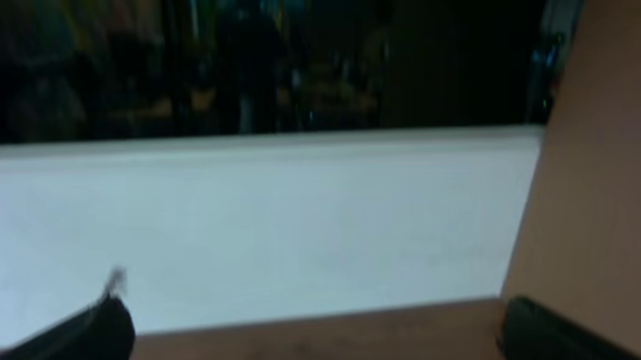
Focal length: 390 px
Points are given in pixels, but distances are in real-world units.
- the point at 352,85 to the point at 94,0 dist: 0.450 metres
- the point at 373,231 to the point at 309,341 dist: 0.249 metres
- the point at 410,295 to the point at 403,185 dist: 0.262 metres
